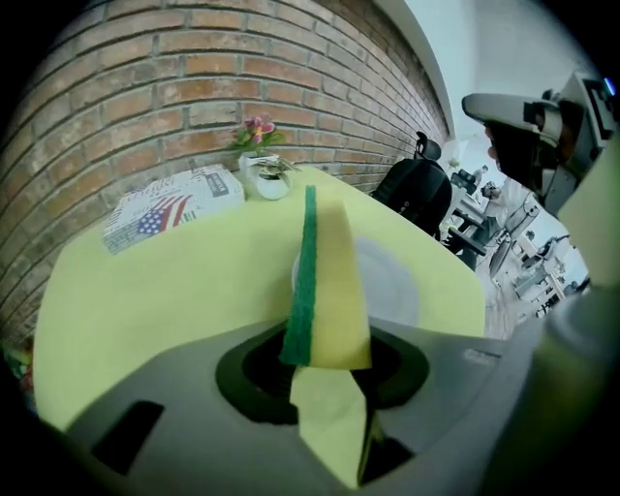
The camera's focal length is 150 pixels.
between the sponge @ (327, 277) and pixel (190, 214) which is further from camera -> pixel (190, 214)
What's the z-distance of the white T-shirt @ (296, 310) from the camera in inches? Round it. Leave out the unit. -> no white T-shirt visible
